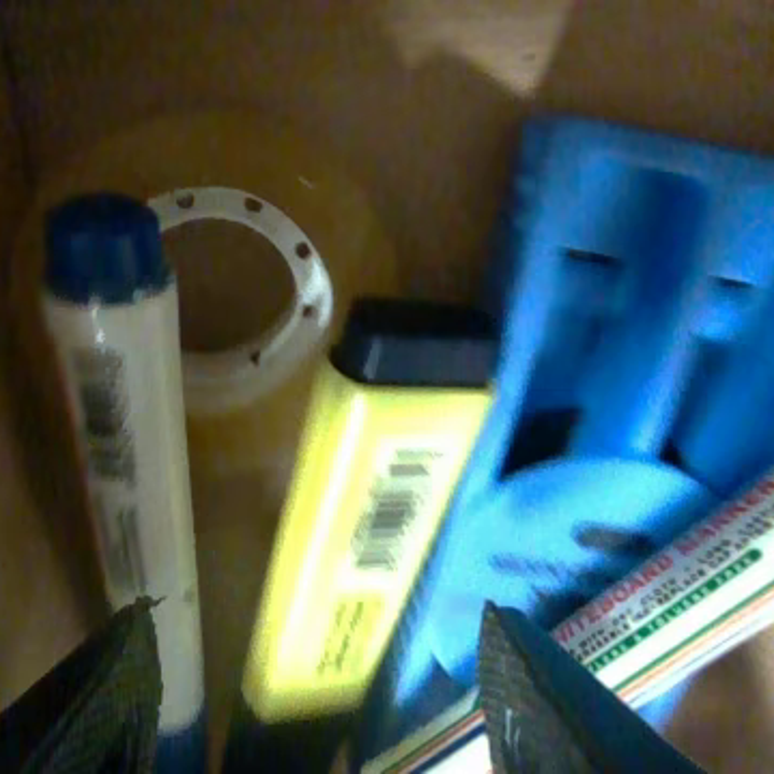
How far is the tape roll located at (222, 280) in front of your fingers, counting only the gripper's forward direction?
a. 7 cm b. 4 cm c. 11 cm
b
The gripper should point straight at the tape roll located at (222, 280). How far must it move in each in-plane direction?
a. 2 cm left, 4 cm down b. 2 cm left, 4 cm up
b
